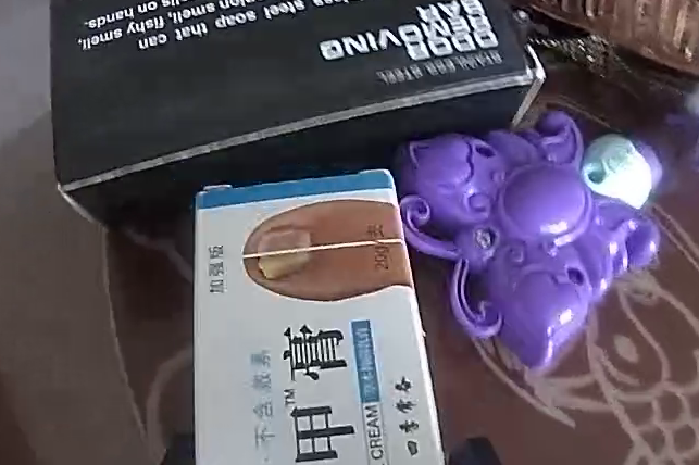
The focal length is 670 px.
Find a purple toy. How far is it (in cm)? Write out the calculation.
Location: (534, 246)
Edges: (450, 134), (587, 313)
Apparent size = √((587 − 450)² + (313 − 134)²) = 225 px
True size ≈ 4.8 cm
Distance = focal length × true size ÷ apparent size = 670 × 4.8 ÷ 225 = 14.3 cm
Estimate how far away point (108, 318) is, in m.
0.147
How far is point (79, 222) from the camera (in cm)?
16.1
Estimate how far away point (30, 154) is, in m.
0.173
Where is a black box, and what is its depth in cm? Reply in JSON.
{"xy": [304, 45], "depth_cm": 13.8}
